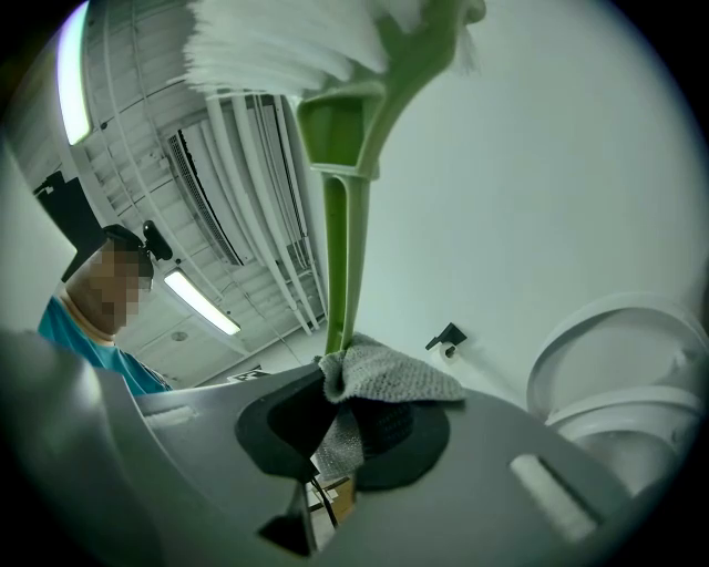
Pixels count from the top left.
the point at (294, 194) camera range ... 4.2 feet
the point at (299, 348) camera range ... 9.4 feet
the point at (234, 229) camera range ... 4.3 feet
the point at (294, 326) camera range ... 9.9 feet
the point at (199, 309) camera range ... 4.6 feet
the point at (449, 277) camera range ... 1.9 feet
